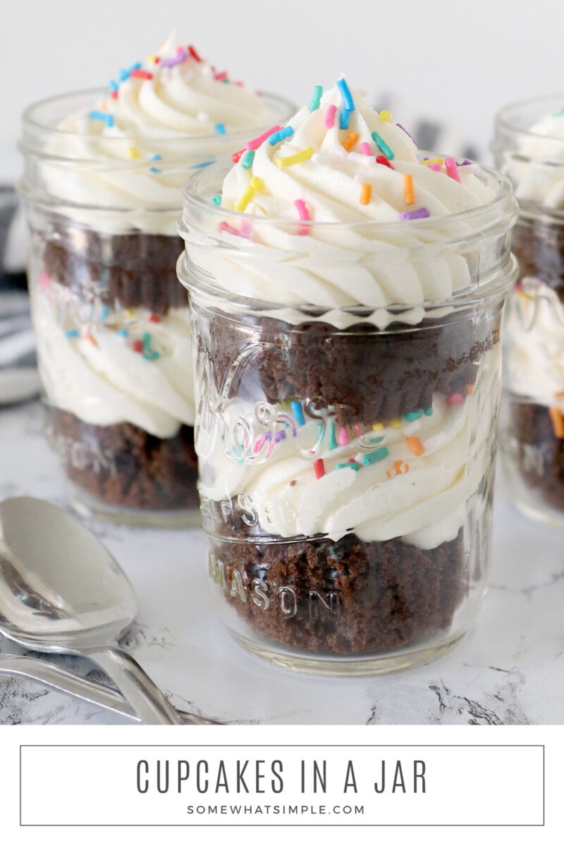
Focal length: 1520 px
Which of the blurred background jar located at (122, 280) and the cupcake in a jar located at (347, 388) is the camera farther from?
the blurred background jar
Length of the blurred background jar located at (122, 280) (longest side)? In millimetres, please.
about 140 millimeters
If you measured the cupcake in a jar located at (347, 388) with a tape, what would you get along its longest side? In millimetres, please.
about 150 millimeters
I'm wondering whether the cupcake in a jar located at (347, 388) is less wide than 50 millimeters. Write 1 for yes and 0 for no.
0
